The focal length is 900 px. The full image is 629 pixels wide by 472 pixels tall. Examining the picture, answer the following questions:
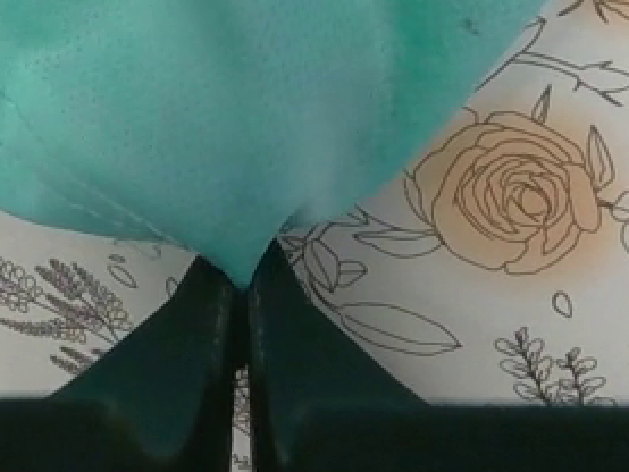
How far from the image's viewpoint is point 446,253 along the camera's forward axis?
14.7cm

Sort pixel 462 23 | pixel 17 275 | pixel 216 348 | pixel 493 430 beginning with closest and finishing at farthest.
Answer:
pixel 493 430
pixel 216 348
pixel 462 23
pixel 17 275

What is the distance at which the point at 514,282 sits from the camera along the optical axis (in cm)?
14.7

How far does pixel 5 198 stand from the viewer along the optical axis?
0.137m

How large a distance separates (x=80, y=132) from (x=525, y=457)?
10.2 cm

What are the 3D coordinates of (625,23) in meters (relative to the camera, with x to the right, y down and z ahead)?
(0.044, -0.030, 0.127)

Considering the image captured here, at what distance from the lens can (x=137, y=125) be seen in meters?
0.123

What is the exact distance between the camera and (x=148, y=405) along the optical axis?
79 mm

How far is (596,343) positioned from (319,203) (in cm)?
5.3

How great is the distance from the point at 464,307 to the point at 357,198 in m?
0.030

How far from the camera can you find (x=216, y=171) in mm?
125

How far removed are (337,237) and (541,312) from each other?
0.035 meters

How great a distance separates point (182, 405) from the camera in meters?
0.080

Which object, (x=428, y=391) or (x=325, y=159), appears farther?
(x=428, y=391)

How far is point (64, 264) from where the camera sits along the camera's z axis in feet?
0.532

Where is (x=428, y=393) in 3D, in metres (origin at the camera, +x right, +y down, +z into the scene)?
(0.019, 0.027, 0.159)

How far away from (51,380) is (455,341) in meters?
0.078

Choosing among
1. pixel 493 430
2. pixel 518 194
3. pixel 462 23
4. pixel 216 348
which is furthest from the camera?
pixel 518 194

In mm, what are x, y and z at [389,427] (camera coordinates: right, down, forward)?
(3, 7, 34)

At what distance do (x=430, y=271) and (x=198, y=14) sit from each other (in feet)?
0.194

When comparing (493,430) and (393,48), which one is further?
(393,48)

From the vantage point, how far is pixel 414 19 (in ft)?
0.382

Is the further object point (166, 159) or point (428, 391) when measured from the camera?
point (428, 391)
